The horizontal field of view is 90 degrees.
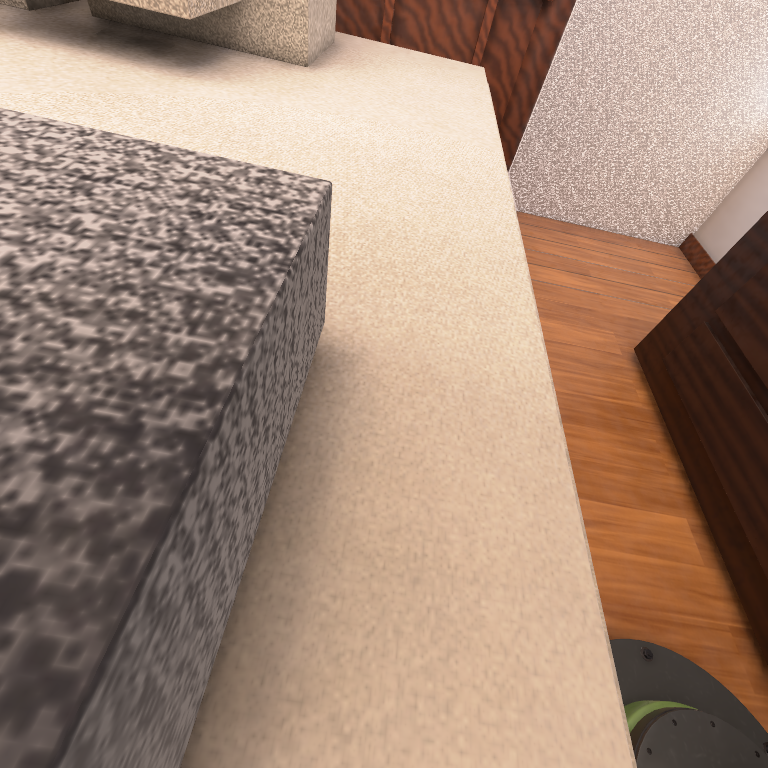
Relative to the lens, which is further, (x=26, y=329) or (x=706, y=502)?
(x=706, y=502)

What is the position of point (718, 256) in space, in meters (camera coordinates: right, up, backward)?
(1.699, 0.647, -1.936)

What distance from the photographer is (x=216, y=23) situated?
2.474ft

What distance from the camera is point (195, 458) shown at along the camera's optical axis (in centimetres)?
10.5

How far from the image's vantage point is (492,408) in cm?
30.3

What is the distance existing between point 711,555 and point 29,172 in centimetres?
145.6

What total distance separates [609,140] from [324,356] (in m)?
2.221

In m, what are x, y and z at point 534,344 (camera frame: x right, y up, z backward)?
(0.142, 0.037, -0.360)

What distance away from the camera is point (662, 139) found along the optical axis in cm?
180.6

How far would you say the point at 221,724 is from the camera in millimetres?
167

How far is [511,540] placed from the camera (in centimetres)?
23.9

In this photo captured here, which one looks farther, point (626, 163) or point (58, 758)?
point (626, 163)

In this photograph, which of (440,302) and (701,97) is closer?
(440,302)

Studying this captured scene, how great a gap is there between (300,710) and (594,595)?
17.3cm

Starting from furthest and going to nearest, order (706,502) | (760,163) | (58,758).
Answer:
1. (760,163)
2. (706,502)
3. (58,758)

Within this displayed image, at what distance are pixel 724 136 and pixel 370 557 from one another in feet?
8.356

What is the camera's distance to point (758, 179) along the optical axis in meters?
1.800

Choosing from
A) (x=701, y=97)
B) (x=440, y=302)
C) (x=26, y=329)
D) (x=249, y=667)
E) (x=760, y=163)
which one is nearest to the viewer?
(x=26, y=329)

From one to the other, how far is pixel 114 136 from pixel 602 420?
139.1 centimetres

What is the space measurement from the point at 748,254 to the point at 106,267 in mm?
1528

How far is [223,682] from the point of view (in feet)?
0.575

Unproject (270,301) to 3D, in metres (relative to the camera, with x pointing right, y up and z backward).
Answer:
(-0.044, 0.032, -0.148)

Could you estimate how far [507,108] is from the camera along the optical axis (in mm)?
1192
